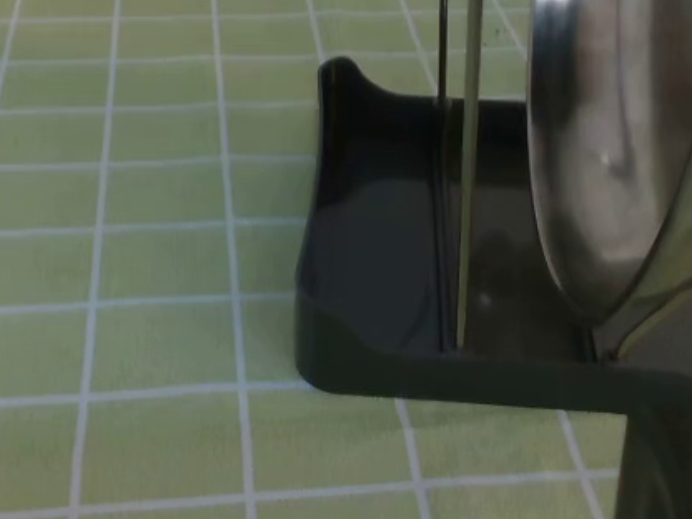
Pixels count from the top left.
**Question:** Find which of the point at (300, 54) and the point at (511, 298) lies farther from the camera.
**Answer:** the point at (300, 54)

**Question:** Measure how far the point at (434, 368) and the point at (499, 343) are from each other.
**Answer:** approximately 1.6 inches

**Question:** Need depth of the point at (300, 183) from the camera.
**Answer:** approximately 15.7 inches

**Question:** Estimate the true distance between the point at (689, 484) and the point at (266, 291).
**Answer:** approximately 10.5 inches

